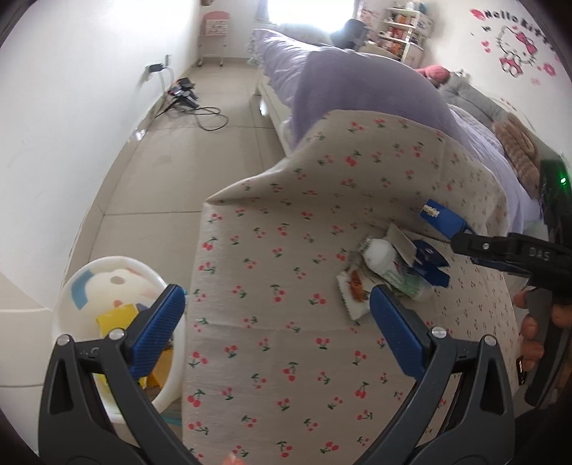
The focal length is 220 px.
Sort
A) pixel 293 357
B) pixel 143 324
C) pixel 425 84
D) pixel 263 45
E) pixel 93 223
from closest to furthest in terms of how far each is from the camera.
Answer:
pixel 143 324 → pixel 293 357 → pixel 425 84 → pixel 93 223 → pixel 263 45

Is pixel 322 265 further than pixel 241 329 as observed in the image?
Yes

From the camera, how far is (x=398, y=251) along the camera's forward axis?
22.1cm

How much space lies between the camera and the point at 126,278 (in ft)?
0.73

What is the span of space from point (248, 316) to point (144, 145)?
99.7 cm

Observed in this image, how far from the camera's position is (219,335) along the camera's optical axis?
171 mm

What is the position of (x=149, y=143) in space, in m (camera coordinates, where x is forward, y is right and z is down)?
(0.863, -0.602, -0.385)

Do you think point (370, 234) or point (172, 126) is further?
point (172, 126)

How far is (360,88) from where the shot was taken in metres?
0.21

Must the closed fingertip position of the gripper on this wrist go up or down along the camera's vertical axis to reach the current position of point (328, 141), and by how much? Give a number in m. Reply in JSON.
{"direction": "up", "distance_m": 0.123}

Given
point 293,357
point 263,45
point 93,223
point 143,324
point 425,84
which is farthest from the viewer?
point 263,45

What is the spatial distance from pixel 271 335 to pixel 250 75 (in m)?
2.31

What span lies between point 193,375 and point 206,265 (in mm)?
109

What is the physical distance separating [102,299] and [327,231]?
320mm

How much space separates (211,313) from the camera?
0.18 meters

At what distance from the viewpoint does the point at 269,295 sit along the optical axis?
0.20 m

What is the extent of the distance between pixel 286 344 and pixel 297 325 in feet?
0.07

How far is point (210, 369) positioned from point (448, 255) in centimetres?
37.3

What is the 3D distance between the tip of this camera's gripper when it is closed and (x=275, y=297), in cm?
8.3

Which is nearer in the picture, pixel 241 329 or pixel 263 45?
pixel 241 329

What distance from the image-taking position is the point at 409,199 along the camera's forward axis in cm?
23.9

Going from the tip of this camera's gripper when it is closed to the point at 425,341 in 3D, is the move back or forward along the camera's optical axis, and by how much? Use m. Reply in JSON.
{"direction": "back", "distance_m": 0.073}

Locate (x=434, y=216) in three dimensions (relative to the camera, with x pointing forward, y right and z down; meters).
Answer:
(0.173, 0.154, -0.008)

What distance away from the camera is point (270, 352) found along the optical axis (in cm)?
17.1

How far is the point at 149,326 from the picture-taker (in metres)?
0.07

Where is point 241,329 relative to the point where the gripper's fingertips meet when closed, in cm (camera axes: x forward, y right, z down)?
(4.9, -3.1, 5.9)

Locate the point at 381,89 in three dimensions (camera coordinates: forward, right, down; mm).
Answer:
(201, 124, -159)
